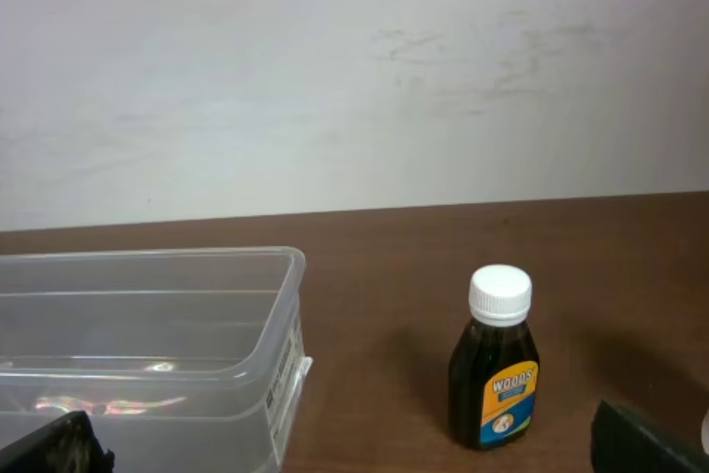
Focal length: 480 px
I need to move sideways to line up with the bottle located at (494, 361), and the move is 8.9 cm to the right.
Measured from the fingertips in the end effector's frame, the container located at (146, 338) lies 14.7 cm to the left, 14.8 cm down and 25.6 cm forward.
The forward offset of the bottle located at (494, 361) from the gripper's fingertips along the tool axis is 13.8 cm.
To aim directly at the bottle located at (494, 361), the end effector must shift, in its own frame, down.
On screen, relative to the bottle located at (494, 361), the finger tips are lower.
